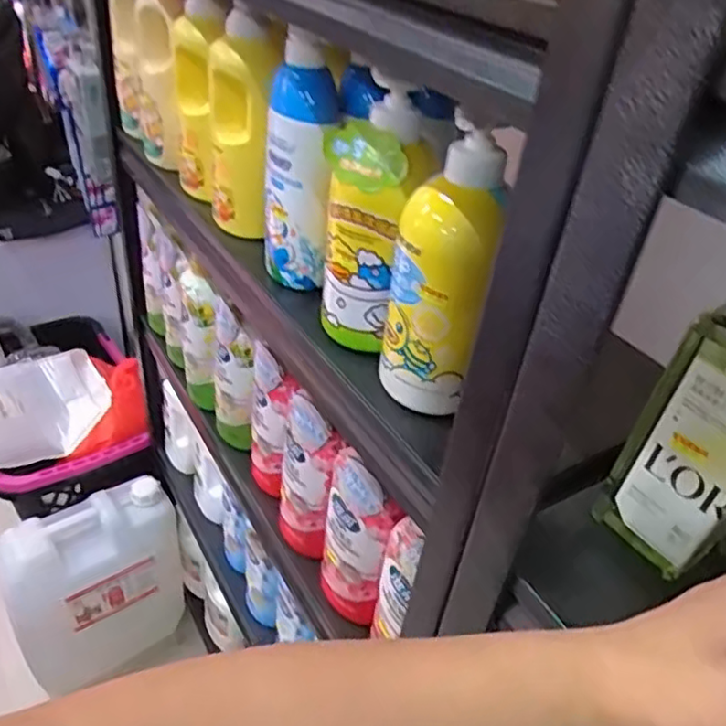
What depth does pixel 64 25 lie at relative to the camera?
3.836 feet

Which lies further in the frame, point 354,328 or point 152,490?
point 152,490

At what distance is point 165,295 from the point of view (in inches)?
40.75

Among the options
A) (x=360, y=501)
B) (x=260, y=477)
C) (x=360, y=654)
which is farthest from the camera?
(x=260, y=477)

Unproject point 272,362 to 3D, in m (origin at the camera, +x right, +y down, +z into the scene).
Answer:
(-0.109, -0.001, 0.773)

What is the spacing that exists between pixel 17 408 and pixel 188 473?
0.44m

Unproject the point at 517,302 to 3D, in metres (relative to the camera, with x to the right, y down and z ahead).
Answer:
(0.082, -0.032, 0.341)

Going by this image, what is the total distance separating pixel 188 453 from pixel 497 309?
1.09 meters

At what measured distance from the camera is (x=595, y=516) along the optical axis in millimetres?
461

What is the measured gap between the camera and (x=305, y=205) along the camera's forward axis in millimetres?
607

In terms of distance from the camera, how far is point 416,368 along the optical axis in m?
0.49

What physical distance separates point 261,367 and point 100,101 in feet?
2.40

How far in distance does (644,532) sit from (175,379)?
0.93 meters

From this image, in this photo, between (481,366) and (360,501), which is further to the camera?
(360,501)

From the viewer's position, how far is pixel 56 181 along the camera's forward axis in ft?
5.88

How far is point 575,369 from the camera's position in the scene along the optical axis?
316 mm

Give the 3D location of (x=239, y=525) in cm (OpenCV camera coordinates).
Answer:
(-21.3, 28.0, 111.2)

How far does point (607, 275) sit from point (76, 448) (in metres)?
1.41

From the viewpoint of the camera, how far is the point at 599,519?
0.46 metres

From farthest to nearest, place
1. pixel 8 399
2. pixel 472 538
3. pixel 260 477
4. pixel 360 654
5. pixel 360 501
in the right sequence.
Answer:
pixel 8 399 → pixel 260 477 → pixel 360 501 → pixel 472 538 → pixel 360 654

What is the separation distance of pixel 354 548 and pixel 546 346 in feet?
1.36

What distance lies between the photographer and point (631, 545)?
17.99 inches

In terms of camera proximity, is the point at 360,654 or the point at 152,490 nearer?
the point at 360,654
